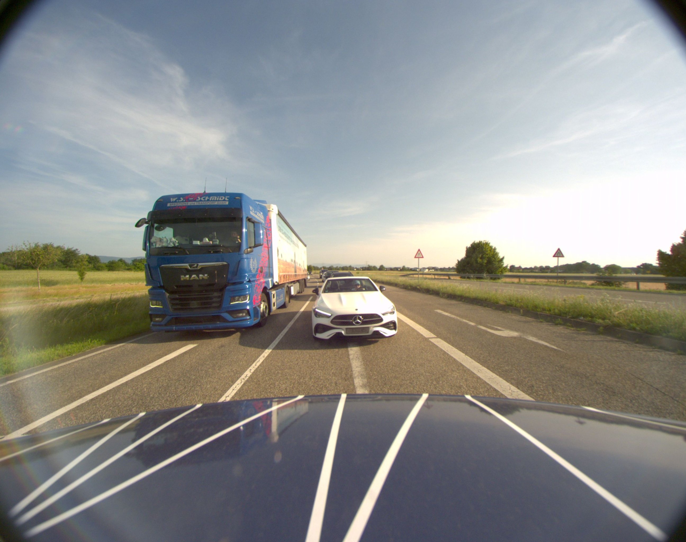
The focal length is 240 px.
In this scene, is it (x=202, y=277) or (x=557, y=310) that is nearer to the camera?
(x=202, y=277)

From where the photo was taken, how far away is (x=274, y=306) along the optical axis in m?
8.30

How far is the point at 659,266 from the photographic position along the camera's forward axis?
18.3 meters

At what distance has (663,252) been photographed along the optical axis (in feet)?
62.0

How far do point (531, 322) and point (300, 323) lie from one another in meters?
6.93

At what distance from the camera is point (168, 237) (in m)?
6.47

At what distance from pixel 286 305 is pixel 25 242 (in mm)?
24723

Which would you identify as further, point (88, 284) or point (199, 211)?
point (88, 284)

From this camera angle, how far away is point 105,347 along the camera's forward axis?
576 centimetres

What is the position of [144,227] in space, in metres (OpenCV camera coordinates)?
(-4.67, -1.07, 5.62)

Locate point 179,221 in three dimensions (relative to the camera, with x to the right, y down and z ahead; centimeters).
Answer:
(-391, -122, 570)

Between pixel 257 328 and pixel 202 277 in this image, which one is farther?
pixel 257 328

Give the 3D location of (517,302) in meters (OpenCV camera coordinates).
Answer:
(6.44, 1.08, 8.99)

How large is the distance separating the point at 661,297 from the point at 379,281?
20801mm

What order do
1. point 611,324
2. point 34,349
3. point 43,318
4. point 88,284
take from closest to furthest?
point 611,324 → point 34,349 → point 43,318 → point 88,284

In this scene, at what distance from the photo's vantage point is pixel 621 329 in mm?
5066

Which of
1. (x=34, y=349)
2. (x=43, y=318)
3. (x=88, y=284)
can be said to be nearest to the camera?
(x=34, y=349)

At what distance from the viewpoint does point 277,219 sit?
29.9ft

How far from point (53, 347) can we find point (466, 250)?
126ft

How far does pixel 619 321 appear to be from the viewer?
5506 mm

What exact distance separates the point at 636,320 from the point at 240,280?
344 inches

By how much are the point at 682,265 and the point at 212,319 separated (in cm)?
2937

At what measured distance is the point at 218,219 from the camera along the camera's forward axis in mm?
5782
